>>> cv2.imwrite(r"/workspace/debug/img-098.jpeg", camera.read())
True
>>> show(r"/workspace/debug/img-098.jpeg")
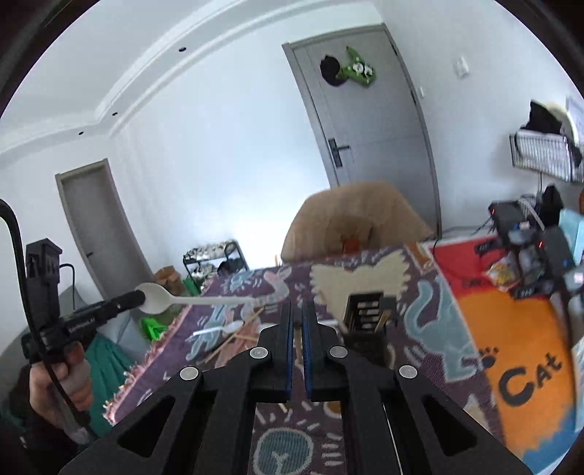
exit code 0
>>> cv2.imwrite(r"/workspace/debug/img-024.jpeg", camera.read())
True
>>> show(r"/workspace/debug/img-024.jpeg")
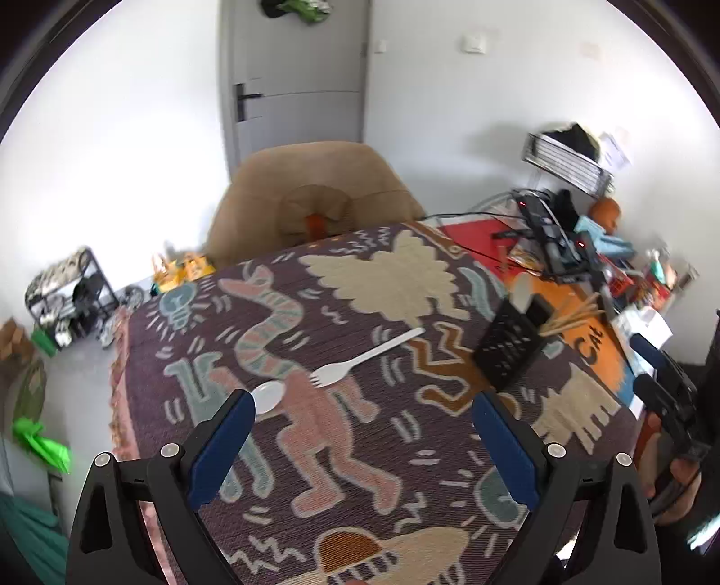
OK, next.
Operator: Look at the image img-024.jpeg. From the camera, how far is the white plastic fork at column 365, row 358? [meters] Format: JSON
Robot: {"estimate_m": 0.367}
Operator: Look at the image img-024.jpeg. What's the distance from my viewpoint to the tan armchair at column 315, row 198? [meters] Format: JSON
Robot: {"estimate_m": 0.669}
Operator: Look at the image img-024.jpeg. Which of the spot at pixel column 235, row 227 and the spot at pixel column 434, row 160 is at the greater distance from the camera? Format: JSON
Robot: {"estimate": "spot at pixel column 434, row 160"}
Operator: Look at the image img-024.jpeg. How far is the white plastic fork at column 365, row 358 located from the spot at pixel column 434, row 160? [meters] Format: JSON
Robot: {"estimate_m": 1.156}
